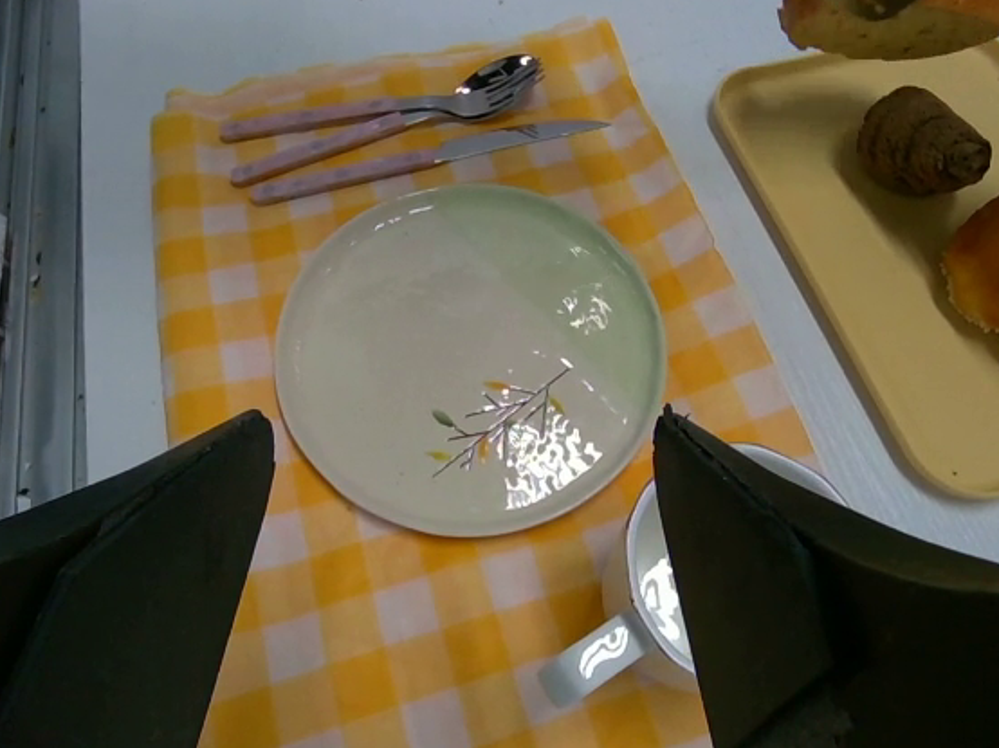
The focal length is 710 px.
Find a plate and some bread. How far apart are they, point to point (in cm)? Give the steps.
Plate: at (457, 323), depth: about 39.6 cm
Bread: at (934, 17), depth: about 36.9 cm
Difference across the image: about 30.1 cm
Depth difference = 39.6 - 36.9 = 2.7 cm
Total distance = sqrt(difference across the image^2 + depth difference^2) = sqrt(30.1^2 + 2.7^2) = 30.2 cm
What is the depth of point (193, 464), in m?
0.111
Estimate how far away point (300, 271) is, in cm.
40.9
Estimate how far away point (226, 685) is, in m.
0.309
